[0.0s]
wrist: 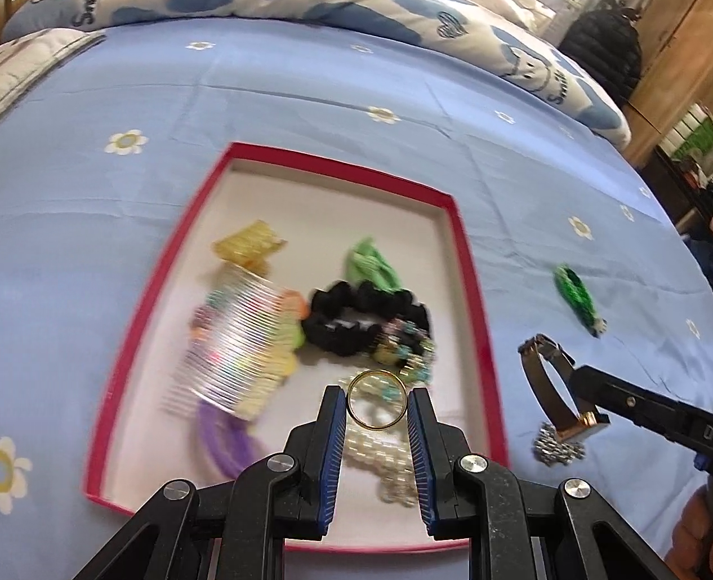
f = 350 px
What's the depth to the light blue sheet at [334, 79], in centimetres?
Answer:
46cm
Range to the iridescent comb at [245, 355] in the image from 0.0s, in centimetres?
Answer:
18cm
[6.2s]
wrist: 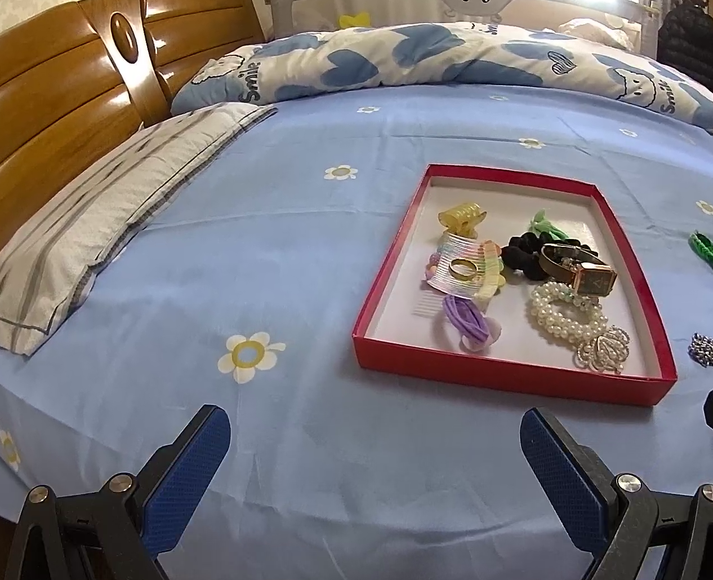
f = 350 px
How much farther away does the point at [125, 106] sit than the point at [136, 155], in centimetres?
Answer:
18cm
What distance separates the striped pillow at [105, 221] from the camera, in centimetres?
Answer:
39cm
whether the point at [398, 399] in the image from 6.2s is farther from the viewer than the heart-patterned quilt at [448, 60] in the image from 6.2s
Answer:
no
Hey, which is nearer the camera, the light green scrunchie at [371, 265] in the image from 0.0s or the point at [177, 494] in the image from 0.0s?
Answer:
the point at [177, 494] in the image from 0.0s
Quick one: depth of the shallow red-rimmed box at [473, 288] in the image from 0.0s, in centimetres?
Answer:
25cm
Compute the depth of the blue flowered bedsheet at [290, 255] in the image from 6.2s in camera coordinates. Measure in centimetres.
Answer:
32cm
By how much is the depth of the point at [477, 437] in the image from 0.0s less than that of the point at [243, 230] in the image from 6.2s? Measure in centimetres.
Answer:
18cm
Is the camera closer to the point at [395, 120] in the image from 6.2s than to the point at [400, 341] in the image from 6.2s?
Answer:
no
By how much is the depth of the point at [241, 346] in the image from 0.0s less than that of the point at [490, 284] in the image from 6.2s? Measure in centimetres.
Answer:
6cm
